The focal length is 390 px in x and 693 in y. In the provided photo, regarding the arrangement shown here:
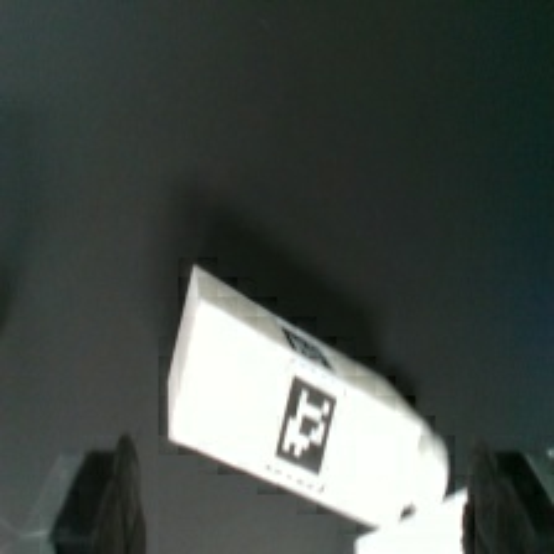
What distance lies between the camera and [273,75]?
6.37 inches

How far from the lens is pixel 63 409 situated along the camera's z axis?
15.3 cm

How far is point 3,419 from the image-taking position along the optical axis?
0.484 feet

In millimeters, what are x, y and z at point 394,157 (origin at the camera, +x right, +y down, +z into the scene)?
(53, -30, 182)

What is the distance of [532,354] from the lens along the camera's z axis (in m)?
0.221

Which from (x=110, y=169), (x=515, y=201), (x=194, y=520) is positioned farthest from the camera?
(x=515, y=201)

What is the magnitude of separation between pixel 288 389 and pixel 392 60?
0.096 metres

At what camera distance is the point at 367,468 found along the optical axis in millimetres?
161

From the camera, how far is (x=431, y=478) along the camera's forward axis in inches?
6.96

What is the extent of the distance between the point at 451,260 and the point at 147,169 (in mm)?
147

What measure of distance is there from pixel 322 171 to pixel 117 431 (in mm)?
106

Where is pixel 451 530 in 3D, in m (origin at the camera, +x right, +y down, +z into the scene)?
(0.094, 0.081, 0.218)

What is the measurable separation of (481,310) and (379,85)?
0.296 ft

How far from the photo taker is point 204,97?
0.155 m

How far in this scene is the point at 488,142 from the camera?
19.6 centimetres

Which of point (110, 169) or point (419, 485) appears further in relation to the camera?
point (419, 485)

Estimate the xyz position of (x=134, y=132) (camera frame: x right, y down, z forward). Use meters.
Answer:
(-0.056, -0.030, 0.149)

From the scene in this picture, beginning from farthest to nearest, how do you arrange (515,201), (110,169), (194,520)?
(515,201) > (194,520) > (110,169)

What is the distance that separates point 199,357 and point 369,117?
0.320 feet

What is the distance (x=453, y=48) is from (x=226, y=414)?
14.1 cm

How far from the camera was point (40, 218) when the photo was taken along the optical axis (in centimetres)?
14.4

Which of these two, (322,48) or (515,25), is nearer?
(322,48)

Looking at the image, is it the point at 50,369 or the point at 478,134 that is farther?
the point at 478,134
